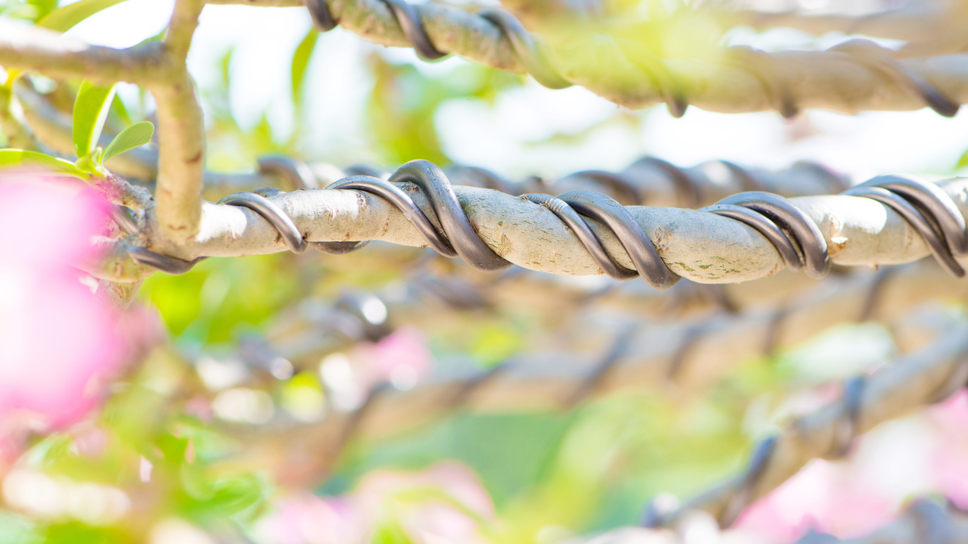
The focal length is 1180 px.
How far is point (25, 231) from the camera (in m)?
0.21
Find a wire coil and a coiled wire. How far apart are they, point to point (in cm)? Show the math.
Wire coil: pixel (780, 229), depth ≈ 22.3 cm
Coiled wire: pixel (923, 216), depth ≈ 23.7 cm
Offset across the image ≈ 3.1 cm
Depth offset = 23.7 - 22.3 = 1.4 cm
Distance = sqrt(offset across the image^2 + depth offset^2) = sqrt(3.1^2 + 1.4^2) = 3.4 cm
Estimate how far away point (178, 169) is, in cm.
20.2
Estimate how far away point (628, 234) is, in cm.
21.3
